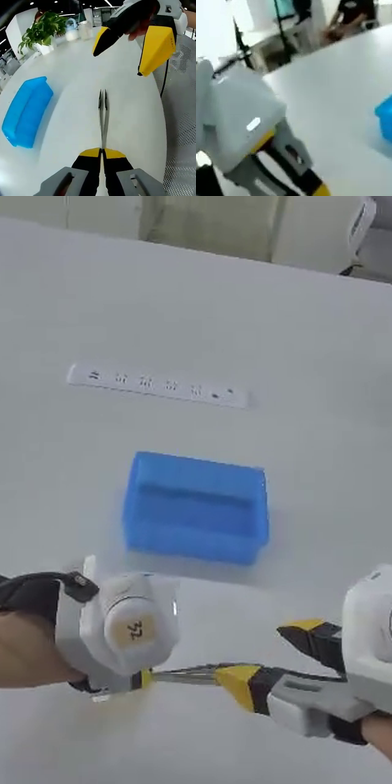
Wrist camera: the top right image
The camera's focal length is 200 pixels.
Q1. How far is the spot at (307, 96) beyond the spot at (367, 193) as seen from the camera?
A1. 29.5 centimeters

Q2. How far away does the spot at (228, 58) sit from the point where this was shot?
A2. 85.5 centimeters

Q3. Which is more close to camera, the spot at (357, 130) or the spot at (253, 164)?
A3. the spot at (253, 164)

